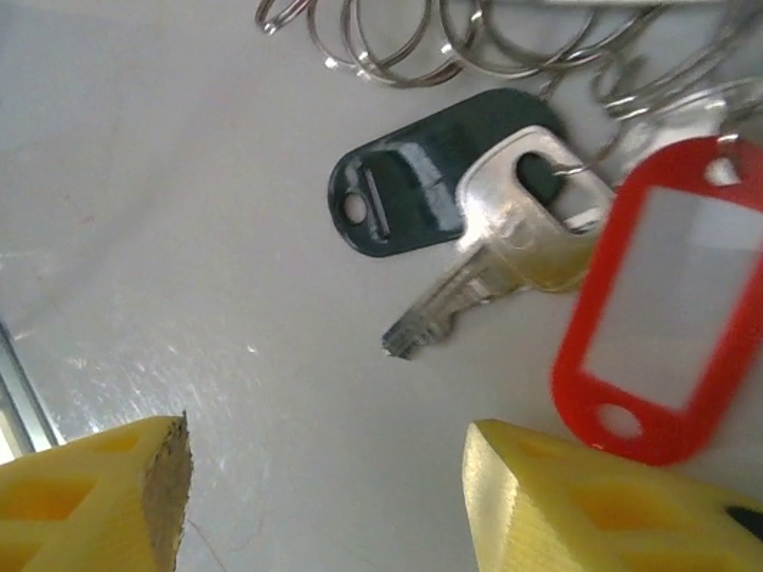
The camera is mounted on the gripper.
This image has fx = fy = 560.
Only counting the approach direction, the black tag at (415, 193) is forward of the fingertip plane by 2.7 centimeters.
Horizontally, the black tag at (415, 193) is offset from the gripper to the right.
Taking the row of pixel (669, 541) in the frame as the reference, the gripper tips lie above it.
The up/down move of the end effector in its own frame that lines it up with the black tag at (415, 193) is 3.4 centimeters up.
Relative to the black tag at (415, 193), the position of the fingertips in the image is lower.
